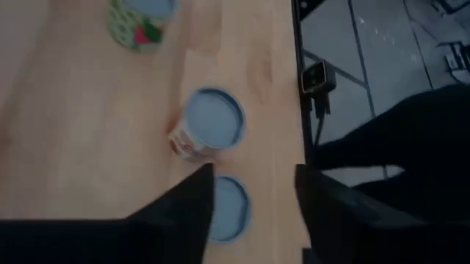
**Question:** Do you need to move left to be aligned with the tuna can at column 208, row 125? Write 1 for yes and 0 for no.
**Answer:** 1

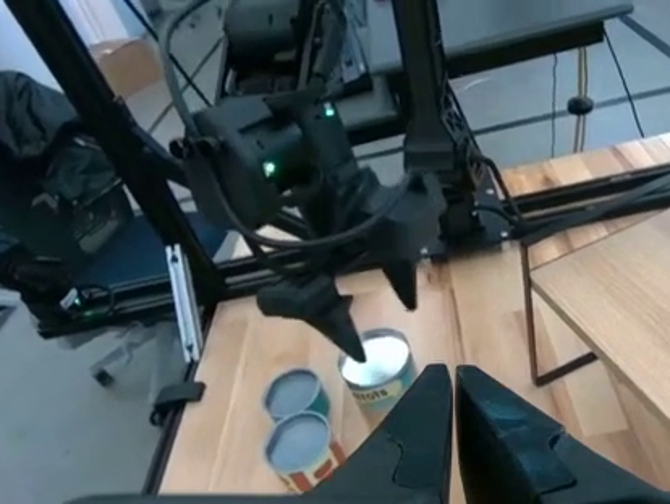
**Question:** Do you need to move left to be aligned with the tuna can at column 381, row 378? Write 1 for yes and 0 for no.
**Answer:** 1

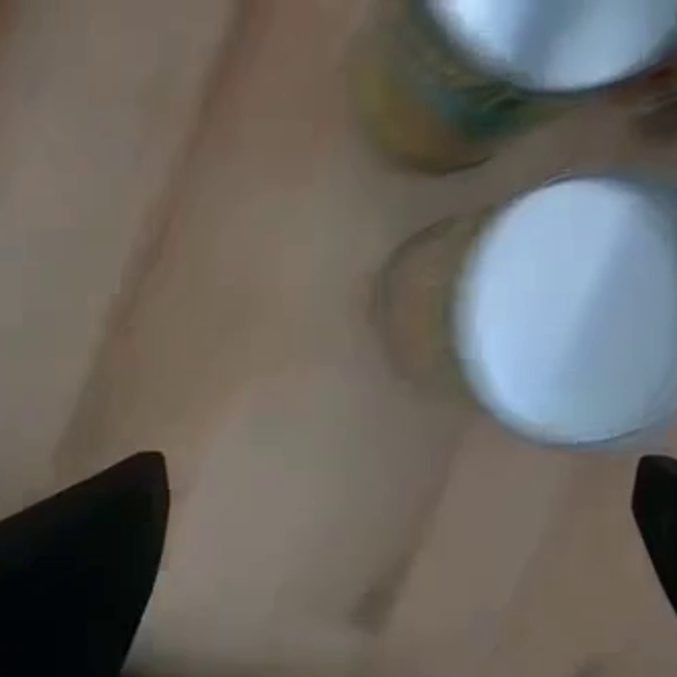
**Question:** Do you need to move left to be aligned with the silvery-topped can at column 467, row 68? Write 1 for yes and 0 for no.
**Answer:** 0

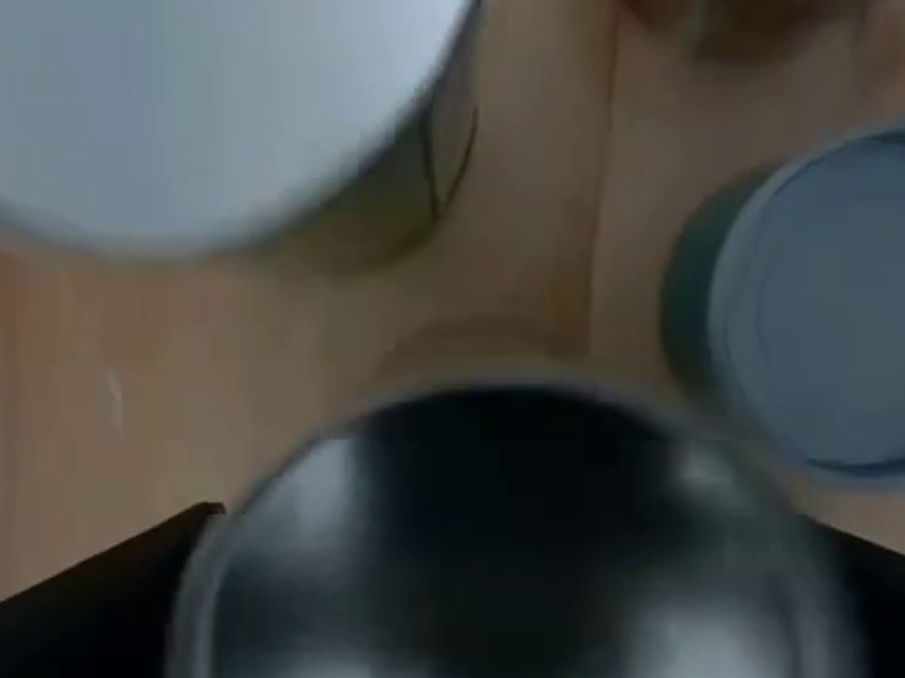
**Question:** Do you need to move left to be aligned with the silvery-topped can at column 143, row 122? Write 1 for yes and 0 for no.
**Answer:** 1

